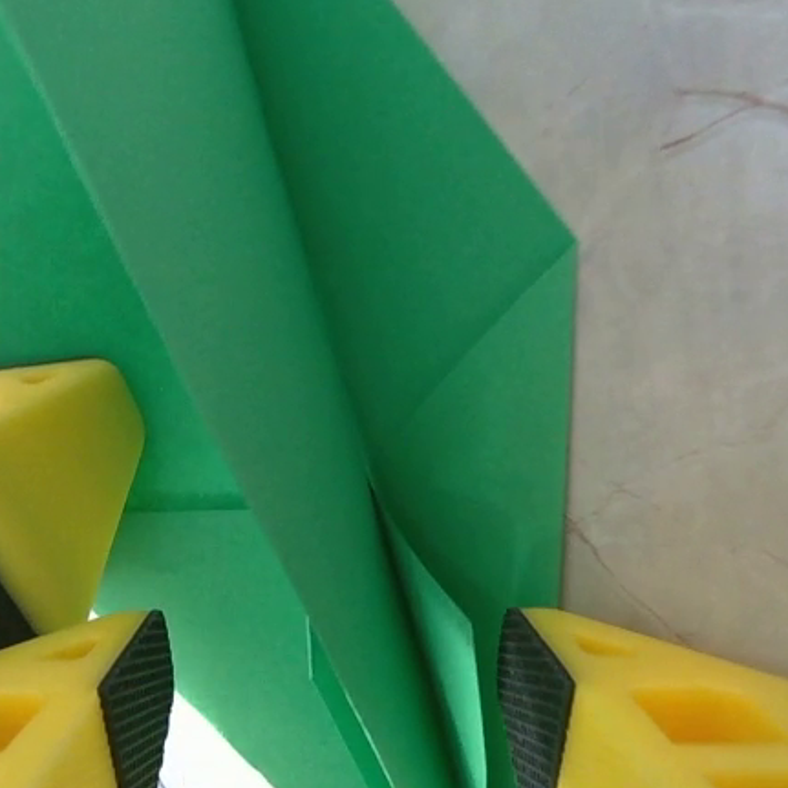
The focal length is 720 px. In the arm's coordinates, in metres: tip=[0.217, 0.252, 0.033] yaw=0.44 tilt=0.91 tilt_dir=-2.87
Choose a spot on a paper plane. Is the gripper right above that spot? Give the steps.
Paper plane: at (295, 298)
Spot straight below the gripper: (361, 631)
Error right in the picture ~ -0.021 m
Error up in the picture ~ 0.041 m
Picture right, in the arm's axes = (cos(yaw), sin(yaw)) = (cos(0.44), sin(0.44)) = (0.905, 0.426)
Picture up, in the arm's axes = (-sin(yaw), cos(yaw)) = (-0.426, 0.905)
Move = error right * picture right + error up * picture up = -0.021 * (0.905, 0.426) + 0.041 * (-0.426, 0.905) = (-0.036, 0.028) m
New position = tip + move = (0.217, 0.252) + (-0.036, 0.028) = (0.181, 0.280) m
Distance to move = sqrt((-0.036)**2 + 0.028**2) = 0.046 m
Lined up (within 0.02 m)? 0.046 >= 0.02, so no
